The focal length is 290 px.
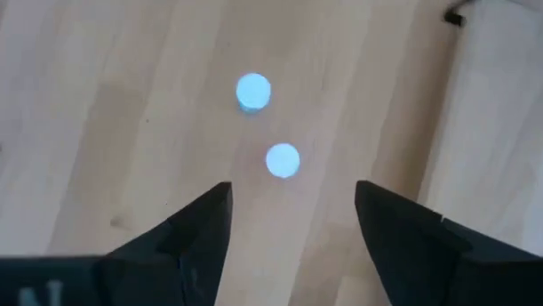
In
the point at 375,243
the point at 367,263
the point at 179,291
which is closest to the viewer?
the point at 179,291

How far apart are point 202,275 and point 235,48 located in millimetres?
250

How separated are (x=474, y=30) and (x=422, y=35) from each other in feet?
0.170

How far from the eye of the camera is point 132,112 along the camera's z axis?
0.885 feet

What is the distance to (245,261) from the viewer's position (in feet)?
0.932

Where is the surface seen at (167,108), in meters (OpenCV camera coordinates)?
(-0.101, -0.044, 0.274)

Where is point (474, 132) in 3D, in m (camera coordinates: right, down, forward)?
(0.187, -0.019, 0.266)

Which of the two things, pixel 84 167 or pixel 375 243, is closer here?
pixel 375 243

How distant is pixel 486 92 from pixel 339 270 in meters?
0.223

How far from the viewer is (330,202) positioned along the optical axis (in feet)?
0.969

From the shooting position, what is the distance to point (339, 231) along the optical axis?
0.297 m

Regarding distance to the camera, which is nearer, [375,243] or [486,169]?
[375,243]

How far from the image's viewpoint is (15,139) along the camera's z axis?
0.256m

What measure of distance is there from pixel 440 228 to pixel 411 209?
0.46 inches

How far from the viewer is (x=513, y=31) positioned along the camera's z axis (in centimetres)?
27.2

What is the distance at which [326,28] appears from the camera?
295 mm

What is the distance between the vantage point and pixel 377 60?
303 millimetres

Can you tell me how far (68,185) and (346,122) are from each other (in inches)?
10.89

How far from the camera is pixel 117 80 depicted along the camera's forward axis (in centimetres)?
26.8

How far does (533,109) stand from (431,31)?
0.406ft

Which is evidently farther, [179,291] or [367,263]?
[367,263]

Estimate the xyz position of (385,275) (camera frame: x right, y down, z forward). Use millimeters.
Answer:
(34, 36, 86)

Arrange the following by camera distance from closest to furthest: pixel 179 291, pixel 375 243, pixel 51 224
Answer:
1. pixel 179 291
2. pixel 375 243
3. pixel 51 224
